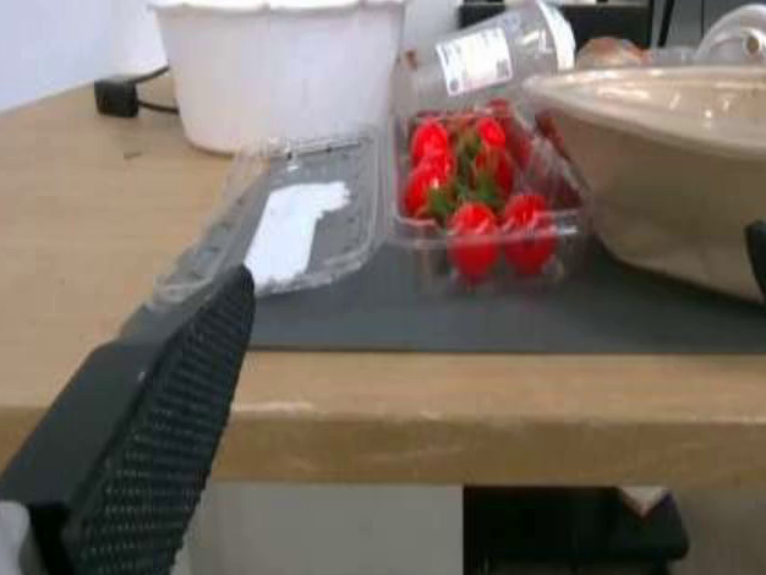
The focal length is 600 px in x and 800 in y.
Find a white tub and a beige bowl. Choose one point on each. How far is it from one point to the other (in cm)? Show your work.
White tub: pixel (289, 66), depth ~ 43.4 cm
Beige bowl: pixel (689, 154), depth ~ 22.9 cm
Difference across the image ~ 21.9 cm
Depth difference = 43.4 - 22.9 = 20.5 cm
Distance = sqrt(difference across the image**2 + depth difference**2) = sqrt(21.9**2 + 20.5**2) = 30.0 cm
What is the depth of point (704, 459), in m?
0.198
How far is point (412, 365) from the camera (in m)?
0.222
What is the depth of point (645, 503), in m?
1.143
